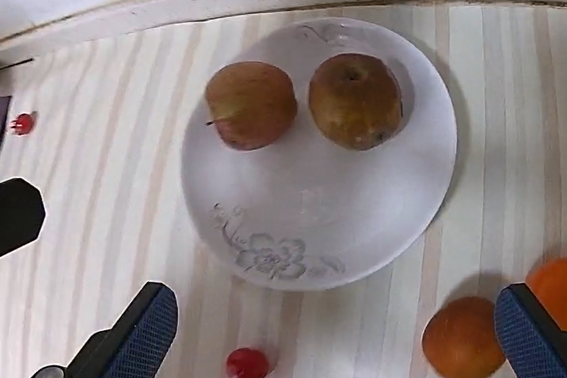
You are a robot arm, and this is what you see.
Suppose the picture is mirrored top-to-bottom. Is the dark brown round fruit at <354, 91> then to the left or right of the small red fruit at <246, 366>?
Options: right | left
right
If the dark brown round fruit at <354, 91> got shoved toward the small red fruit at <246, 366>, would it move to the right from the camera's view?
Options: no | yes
no
